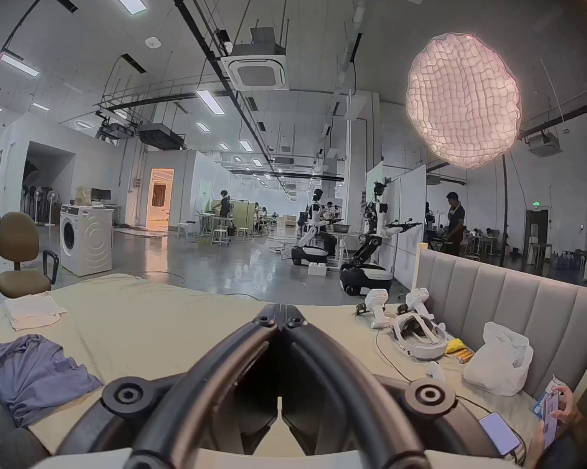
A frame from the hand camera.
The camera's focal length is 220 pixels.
1. how far is it the surface at (462, 311) to the surface at (308, 27)
18.2 feet
2. checking depth order, the surface at (308, 27) or the surface at (462, 311) nearer the camera?
the surface at (462, 311)
3. Of the surface at (169, 148) and the surface at (312, 211), which sits deeper in the scene?
the surface at (169, 148)
4. please estimate depth for the surface at (160, 146)
20.5 feet
5. Based on this photo, what's the distance between the surface at (160, 146) and the surface at (378, 173)?
22.9 feet
